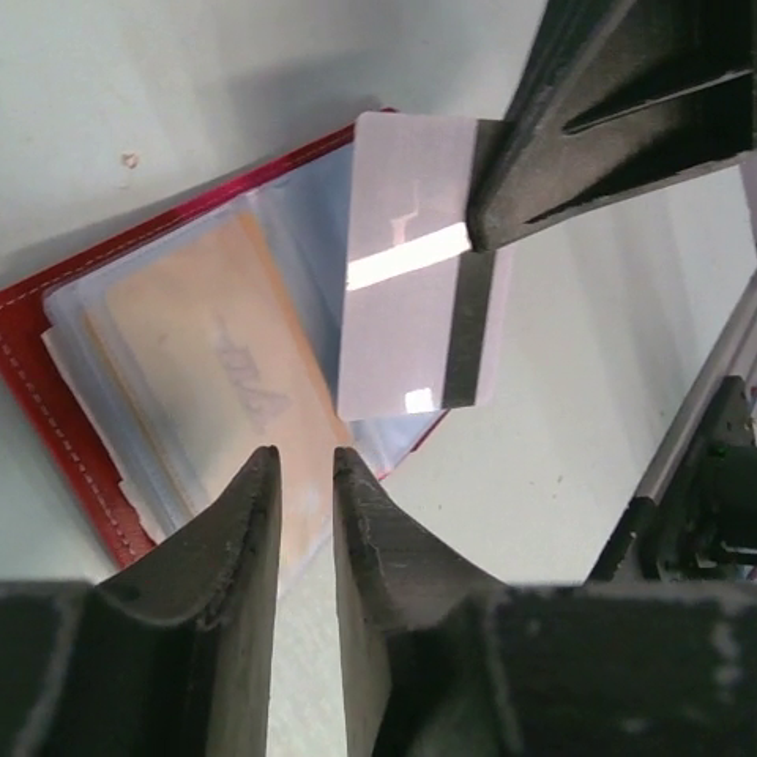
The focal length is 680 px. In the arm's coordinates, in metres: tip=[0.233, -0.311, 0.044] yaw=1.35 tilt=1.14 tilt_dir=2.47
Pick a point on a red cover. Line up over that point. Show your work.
Red cover: at (10, 322)
Spot straight below the gripper: (202, 457)
Error right in the picture: about -0.052 m
Error up in the picture: about 0.029 m
Picture right, in the arm's axes = (cos(yaw), sin(yaw)) = (cos(1.35), sin(1.35)) = (0.219, 0.976)
Picture up, in the arm's axes = (-sin(yaw), cos(yaw)) = (-0.976, 0.219)
Move = error right * picture right + error up * picture up = -0.052 * (0.219, 0.976) + 0.029 * (-0.976, 0.219) = (-0.040, -0.044) m
Target = tip + move = (0.233, -0.311) + (-0.040, -0.044) = (0.193, -0.355) m
Length of the move = sqrt((-0.040)^2 + (-0.044)^2) = 0.059 m
Lined up before the move (within 0.02 m)? 0.059 >= 0.02, so no
